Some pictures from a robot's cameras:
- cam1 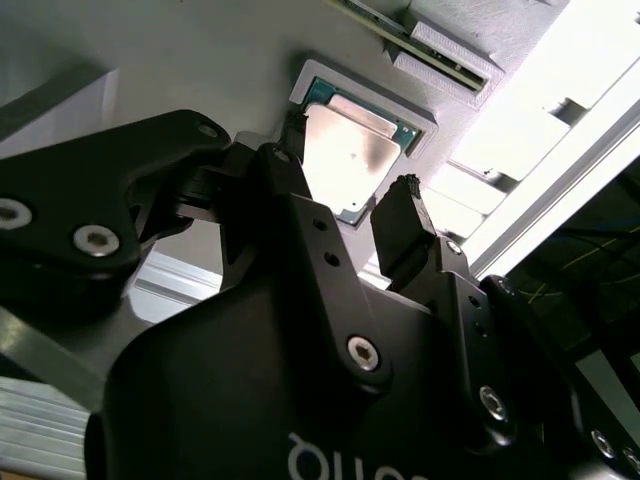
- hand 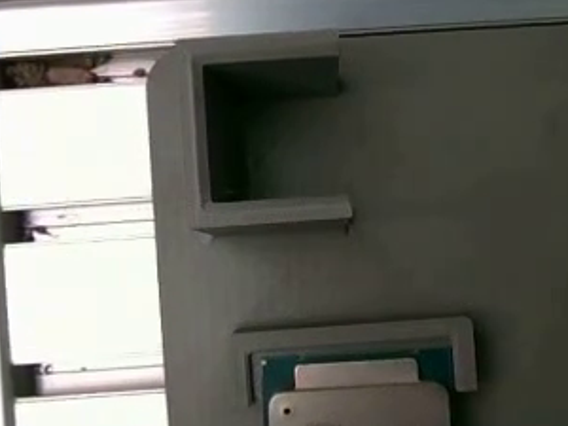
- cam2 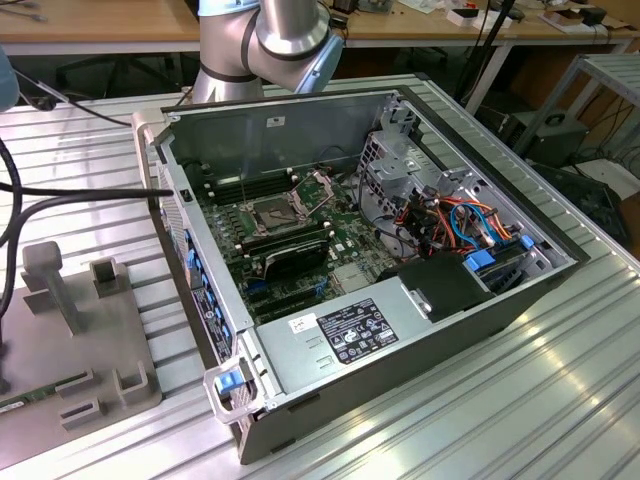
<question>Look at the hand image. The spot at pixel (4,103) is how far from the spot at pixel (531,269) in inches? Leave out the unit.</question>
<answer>5.5</answer>
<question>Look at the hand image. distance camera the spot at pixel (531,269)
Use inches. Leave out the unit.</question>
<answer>7.2</answer>
